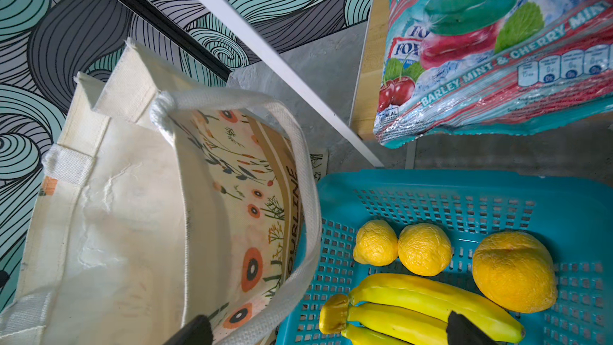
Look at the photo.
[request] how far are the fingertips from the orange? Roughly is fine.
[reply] 0.19 m
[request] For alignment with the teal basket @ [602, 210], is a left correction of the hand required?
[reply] no
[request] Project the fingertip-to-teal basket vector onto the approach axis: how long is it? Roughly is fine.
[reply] 0.07 m
